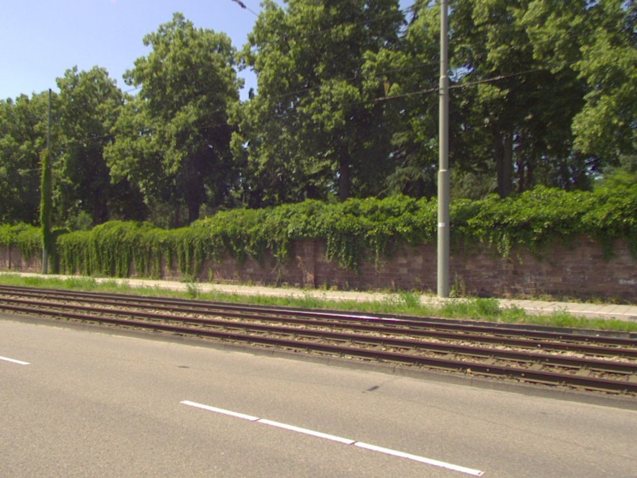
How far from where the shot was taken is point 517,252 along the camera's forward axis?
18.6 m

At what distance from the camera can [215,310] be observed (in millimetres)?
14411

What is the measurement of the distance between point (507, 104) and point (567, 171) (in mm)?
13274

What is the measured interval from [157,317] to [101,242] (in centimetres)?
2212

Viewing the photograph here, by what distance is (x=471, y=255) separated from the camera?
63.9ft

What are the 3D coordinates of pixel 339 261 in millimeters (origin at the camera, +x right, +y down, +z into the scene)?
(731, 822, 21754)

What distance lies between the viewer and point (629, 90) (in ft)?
59.1

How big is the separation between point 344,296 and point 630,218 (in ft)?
26.3

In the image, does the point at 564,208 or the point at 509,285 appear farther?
the point at 509,285

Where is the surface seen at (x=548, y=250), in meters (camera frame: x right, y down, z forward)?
(6.74, 0.33, 18.27)

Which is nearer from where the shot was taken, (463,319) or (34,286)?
(463,319)

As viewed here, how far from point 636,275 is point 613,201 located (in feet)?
6.91

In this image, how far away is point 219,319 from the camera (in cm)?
1264

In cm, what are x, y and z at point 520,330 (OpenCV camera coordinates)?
(360, 162, 1105)

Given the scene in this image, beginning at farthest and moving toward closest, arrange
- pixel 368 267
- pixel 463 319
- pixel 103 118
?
1. pixel 103 118
2. pixel 368 267
3. pixel 463 319

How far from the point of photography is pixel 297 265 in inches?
908

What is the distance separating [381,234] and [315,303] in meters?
5.66

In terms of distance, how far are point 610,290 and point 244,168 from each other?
2401cm

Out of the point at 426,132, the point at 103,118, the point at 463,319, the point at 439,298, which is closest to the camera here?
the point at 463,319

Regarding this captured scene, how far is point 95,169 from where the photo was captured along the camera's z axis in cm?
4167

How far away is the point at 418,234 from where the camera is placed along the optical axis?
801 inches

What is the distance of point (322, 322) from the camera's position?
12625 mm

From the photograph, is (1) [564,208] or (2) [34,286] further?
(2) [34,286]
